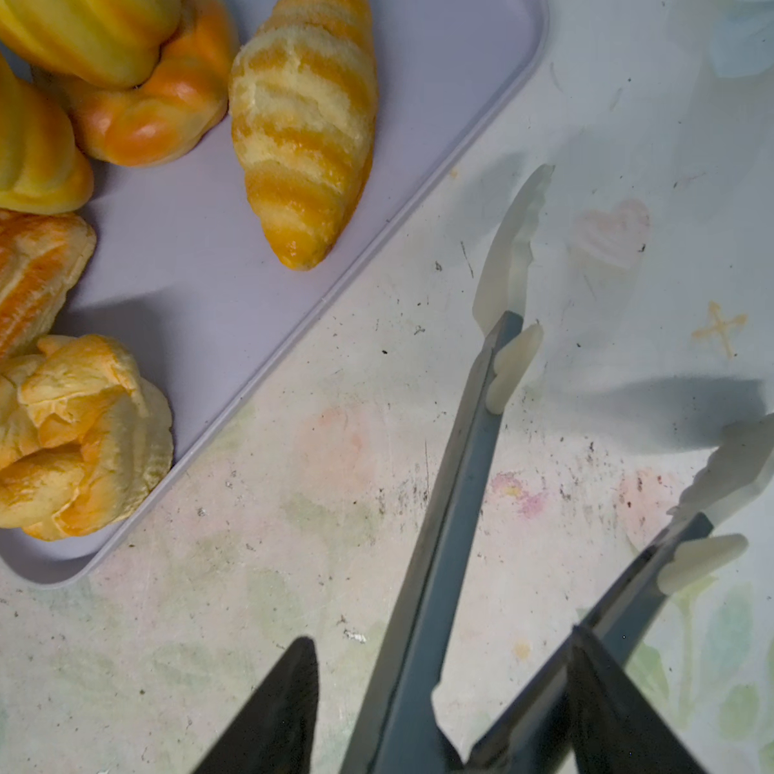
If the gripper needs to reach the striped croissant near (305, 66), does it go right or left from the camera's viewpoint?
left
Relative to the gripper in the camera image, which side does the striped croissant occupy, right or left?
left
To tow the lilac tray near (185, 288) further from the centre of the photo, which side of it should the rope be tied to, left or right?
left
